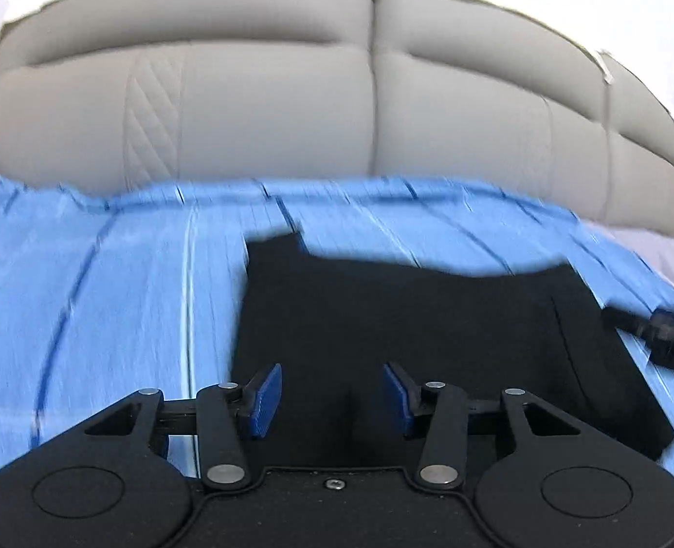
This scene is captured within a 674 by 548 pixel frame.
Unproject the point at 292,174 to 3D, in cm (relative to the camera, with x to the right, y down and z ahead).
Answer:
(-6.4, -14.4, 51.3)

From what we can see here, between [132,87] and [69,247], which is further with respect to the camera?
[132,87]

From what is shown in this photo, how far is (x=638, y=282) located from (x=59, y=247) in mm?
751

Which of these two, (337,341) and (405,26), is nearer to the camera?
(337,341)

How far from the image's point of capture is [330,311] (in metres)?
0.24

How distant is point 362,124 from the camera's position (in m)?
0.54

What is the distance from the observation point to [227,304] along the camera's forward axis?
264 millimetres

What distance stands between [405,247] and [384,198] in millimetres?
158

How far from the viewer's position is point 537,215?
1.810 feet

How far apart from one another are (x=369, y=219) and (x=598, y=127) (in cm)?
73.7

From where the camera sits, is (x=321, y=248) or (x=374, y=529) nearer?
(x=374, y=529)

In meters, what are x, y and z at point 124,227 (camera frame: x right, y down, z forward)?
(-0.237, -0.053, 0.355)

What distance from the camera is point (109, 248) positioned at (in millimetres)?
314

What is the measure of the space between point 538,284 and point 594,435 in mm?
281

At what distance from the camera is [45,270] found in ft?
0.88

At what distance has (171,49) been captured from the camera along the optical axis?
42.0 centimetres

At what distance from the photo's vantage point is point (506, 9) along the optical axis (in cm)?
52.4

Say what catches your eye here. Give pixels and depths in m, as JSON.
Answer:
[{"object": "blue sheet", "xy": [93, 314], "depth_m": 0.234}, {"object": "wide padded headboard", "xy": [375, 114], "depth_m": 0.546}]
